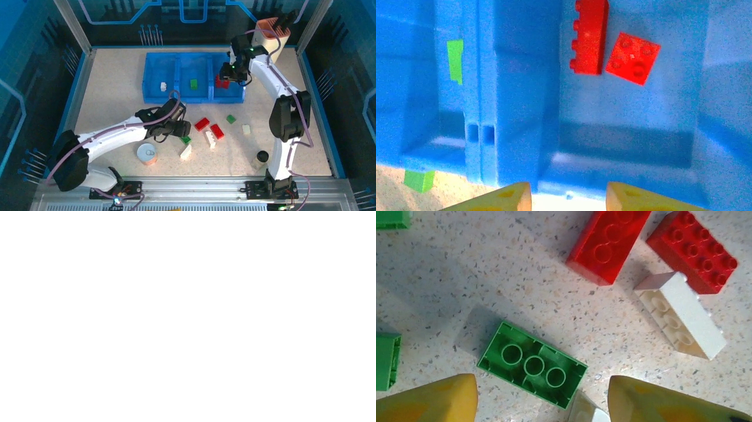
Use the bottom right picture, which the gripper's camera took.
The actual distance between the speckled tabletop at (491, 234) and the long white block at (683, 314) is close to 14.0 centimetres.
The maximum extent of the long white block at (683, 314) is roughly 7.1 centimetres.
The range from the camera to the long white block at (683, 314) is 17.3 centimetres.
